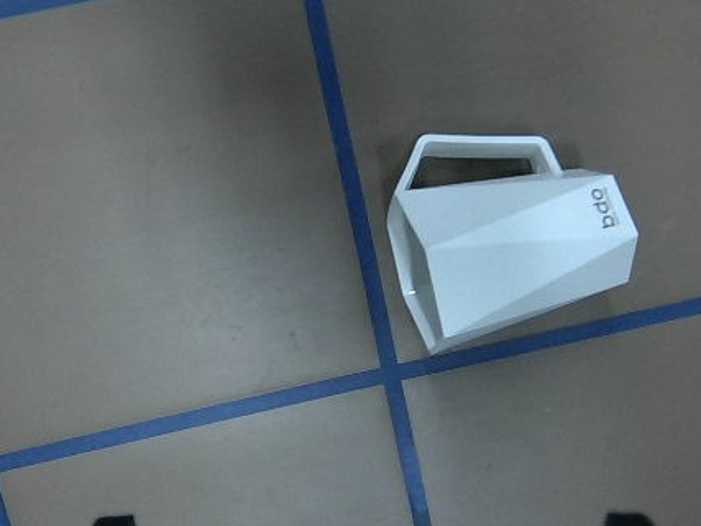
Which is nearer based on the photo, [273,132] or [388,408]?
[273,132]

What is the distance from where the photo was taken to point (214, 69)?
41.5 centimetres

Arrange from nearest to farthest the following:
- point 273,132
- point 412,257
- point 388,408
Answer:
point 412,257 → point 273,132 → point 388,408

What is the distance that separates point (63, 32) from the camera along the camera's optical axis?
40.4 centimetres

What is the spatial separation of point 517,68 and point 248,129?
0.510 feet

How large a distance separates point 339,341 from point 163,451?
12.2cm

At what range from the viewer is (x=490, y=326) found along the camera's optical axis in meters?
0.387

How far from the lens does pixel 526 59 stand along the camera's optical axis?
0.432 meters

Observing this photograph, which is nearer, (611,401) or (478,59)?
(478,59)

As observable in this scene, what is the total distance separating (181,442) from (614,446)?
26.1 centimetres

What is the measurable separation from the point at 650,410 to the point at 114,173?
347mm

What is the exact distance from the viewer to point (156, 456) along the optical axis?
1.462ft

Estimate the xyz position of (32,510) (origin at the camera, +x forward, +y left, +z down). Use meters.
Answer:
(0.444, 0.188, 0.146)

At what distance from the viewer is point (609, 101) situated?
1.445 feet

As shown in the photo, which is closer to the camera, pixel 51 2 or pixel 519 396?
pixel 51 2

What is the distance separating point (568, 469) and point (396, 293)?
0.504 feet

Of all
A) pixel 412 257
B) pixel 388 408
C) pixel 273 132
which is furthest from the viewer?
pixel 388 408

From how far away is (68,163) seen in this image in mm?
415

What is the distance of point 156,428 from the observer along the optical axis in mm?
443

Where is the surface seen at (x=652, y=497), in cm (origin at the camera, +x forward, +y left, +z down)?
(48.0, -18.6, 14.4)

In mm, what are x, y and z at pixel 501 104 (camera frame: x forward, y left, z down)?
(435, -85, -90)

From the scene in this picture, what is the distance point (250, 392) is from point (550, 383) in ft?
0.588

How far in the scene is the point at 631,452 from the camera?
0.475 meters
